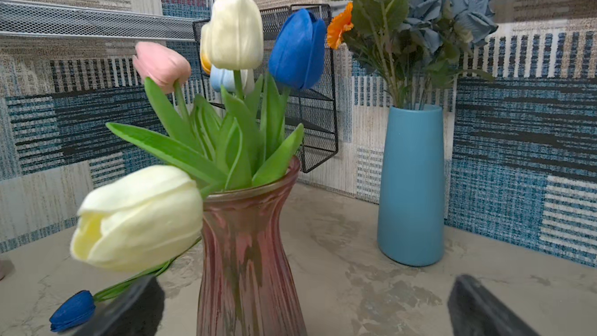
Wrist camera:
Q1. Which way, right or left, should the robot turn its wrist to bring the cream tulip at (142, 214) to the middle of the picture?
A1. Left.

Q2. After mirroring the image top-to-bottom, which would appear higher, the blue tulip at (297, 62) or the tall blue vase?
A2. The tall blue vase.

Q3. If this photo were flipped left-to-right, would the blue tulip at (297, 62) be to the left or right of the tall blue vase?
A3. Right.

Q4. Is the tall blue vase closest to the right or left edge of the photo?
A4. Right.

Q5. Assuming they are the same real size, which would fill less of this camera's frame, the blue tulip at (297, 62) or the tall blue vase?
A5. The tall blue vase.

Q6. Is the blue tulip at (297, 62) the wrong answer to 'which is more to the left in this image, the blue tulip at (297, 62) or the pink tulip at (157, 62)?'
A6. Yes.

